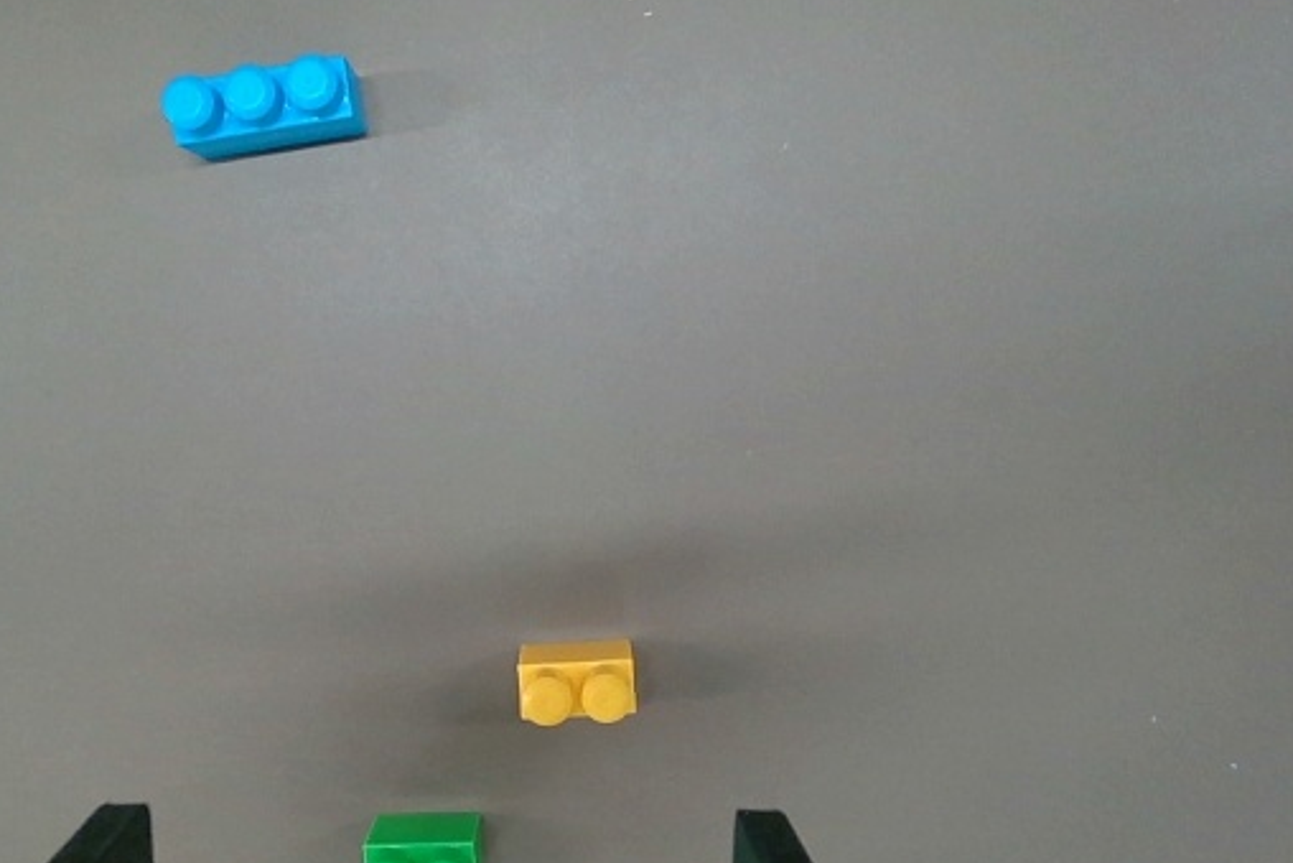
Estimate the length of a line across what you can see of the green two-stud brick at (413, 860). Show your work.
Physical span ≈ 6.6 cm
Edge pixels: (362, 860), (479, 860)
Apparent span = 479 - 362 = 117 px
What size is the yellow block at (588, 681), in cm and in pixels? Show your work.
Physical span ≈ 6.2 cm
Edge pixels: (521, 686), (635, 679)
Apparent span = sqrt((635 - 521)^2 + (686 - 679)^2) = 114 px
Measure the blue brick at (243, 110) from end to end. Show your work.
Physical span ≈ 9.6 cm
Edge pixels: (169, 122), (360, 93)
Apparent span = sqrt((360 - 169)^2 + (122 - 93)^2) = 193 px
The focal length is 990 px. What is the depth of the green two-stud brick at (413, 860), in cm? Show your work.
Distance from the camera = focal length * physical span / apparent span = 990 * 6.6 / 117 = 55.8 cm
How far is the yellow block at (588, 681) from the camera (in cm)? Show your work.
Distance from the camera = focal length * physical span / apparent span = 990 * 6.2 / 114 = 53.8 cm
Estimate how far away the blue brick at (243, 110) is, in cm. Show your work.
Distance from the camera = focal length * physical span / apparent span = 990 * 9.6 / 193 = 49.2 cm
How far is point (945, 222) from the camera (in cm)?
52.7
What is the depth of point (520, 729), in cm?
57.7
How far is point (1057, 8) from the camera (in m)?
0.510
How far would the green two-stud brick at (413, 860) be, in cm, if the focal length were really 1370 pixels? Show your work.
Distance from the camera = focal length * physical span / apparent span = 1370 * 6.6 / 117 = 77.3 cm
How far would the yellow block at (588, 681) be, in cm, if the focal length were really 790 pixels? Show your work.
Distance from the camera = focal length * physical span / apparent span = 790 * 6.2 / 114 = 43.0 cm
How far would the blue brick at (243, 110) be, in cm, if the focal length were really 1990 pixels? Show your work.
Distance from the camera = focal length * physical span / apparent span = 1990 * 9.6 / 193 = 99.0 cm
